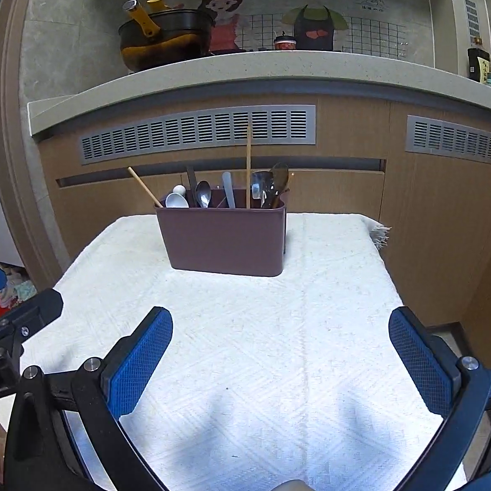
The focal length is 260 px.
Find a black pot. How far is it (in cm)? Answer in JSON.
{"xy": [182, 38], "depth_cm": 53.3}
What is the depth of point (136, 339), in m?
0.079
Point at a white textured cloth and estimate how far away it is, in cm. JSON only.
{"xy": [280, 378], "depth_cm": 22.2}
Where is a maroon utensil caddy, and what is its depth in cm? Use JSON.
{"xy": [241, 240], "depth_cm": 33.9}
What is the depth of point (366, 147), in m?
0.483
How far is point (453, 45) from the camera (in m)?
0.625
